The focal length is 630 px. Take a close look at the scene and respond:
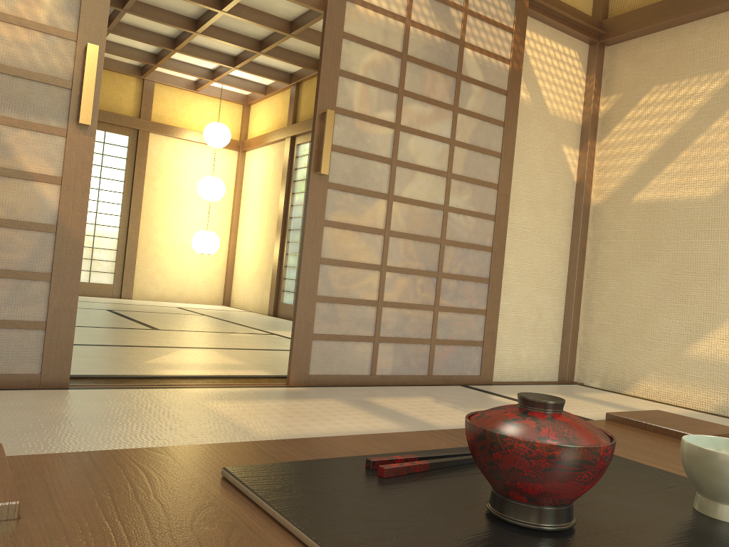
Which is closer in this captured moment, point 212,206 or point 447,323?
point 447,323

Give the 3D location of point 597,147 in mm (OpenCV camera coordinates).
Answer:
(1536, -833, 4160)

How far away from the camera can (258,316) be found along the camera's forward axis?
24.3ft

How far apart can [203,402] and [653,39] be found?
3442 millimetres

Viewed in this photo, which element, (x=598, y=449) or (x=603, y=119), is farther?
(x=603, y=119)

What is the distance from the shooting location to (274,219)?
8.07 meters

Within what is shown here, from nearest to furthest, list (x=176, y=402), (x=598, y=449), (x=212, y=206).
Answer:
1. (x=598, y=449)
2. (x=176, y=402)
3. (x=212, y=206)

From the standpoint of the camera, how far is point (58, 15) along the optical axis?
2.33 meters

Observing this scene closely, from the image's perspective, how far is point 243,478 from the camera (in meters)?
0.45

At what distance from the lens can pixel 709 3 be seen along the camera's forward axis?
353 centimetres

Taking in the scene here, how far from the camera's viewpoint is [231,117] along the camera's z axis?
8999mm

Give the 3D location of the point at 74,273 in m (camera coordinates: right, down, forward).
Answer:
(-1.10, 0.00, 2.39)

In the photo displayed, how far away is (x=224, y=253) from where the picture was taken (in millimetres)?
9027

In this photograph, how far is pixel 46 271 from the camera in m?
2.34

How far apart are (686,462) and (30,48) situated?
2503mm

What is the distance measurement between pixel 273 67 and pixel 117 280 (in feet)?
11.1

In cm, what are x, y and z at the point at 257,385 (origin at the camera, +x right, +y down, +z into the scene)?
(-48, 50, 281)

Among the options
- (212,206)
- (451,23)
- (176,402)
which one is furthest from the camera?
(212,206)

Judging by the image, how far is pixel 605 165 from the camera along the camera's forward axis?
13.5ft

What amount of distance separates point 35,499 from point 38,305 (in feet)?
7.14

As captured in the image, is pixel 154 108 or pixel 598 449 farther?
pixel 154 108

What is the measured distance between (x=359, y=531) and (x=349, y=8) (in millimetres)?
3004

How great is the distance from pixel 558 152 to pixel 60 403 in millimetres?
3218
